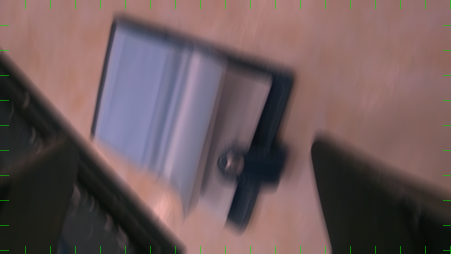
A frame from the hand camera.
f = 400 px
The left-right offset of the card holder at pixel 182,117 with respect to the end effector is 0.010 metres left.
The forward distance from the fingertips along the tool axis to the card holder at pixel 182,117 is 0.073 metres.
